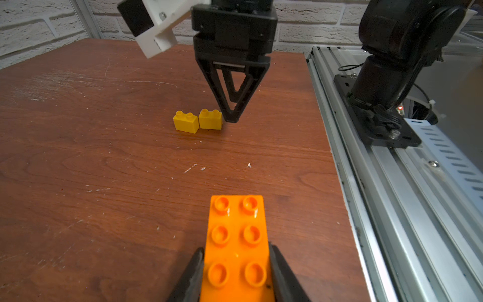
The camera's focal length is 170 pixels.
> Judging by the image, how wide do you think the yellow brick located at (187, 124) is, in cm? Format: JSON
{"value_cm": 4}
